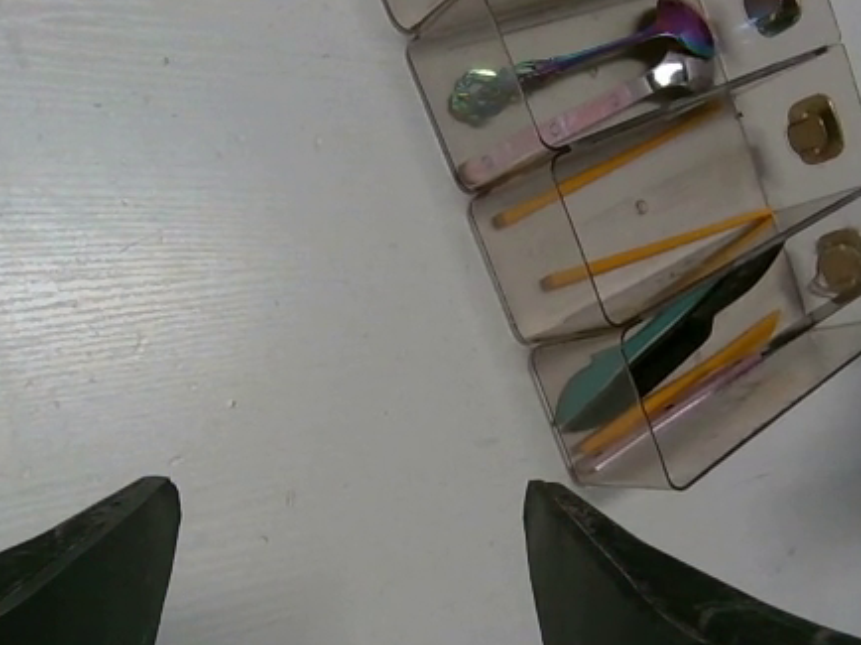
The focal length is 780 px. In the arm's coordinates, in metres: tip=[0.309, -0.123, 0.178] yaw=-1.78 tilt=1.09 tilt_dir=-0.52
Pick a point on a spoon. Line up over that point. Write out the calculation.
Spoon: pixel (485, 94)
Spot straight below the gripper: (143, 502)
Error right in the picture ≈ 0.124 m
Error up in the picture ≈ 0.172 m
Picture right, in the arm's axes = (cos(yaw), sin(yaw)) = (cos(-1.78), sin(-1.78)) = (-0.208, -0.978)
Picture up, in the arm's axes = (-sin(yaw), cos(yaw)) = (0.978, -0.208)
Move = error right × picture right + error up × picture up = 0.124 × (-0.208, -0.978) + 0.172 × (0.978, -0.208) = (0.142, -0.157) m
New position = tip + move = (0.309, -0.123) + (0.142, -0.157) = (0.451, -0.280) m
Distance to move = √(0.142² + (-0.157)²) = 0.212 m
Lined up before the move (within 0.02 m)? 0.212 ≥ 0.02, so no
